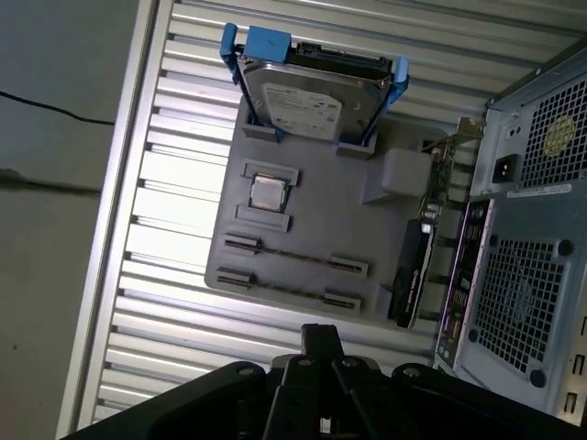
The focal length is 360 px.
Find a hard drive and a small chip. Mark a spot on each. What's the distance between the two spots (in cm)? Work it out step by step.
Hard drive: pixel (306, 91), depth ≈ 25.1 cm
Small chip: pixel (268, 190), depth ≈ 36.2 cm
Offset in the image plane ≈ 6.8 cm
Depth offset = 36.2 - 25.1 = 11.1 cm
Total distance = √(offset in the image plane² + depth offset²) = √(6.8² + 11.1²) = 13.0 cm
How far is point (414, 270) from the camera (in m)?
0.296
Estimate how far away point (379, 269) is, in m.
0.367
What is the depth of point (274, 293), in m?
0.368
